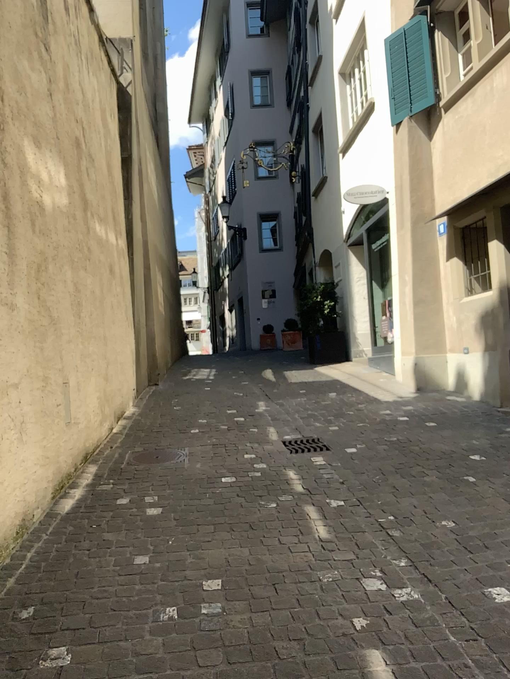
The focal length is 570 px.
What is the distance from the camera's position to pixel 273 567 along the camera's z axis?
109 inches

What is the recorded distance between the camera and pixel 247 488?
3.97 m

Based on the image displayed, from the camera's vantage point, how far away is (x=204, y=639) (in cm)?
221

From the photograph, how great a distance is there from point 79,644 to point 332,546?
1.37 meters

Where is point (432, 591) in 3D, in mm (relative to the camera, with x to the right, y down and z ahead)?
(795, 1142, 2566)

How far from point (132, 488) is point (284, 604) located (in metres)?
1.81

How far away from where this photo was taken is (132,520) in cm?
340

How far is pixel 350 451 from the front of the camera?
480 centimetres

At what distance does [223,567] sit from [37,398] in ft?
5.34

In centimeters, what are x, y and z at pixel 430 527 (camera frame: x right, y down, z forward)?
(99, 108, 323)

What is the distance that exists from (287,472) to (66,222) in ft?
8.80

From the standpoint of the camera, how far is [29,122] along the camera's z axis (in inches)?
155

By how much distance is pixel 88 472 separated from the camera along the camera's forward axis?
4277 millimetres

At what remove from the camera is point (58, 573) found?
276 cm

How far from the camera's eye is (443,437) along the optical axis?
4.97m

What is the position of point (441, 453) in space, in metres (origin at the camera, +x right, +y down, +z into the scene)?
(1.47, 0.92, 4.54)

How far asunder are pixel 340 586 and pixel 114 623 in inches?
39.5
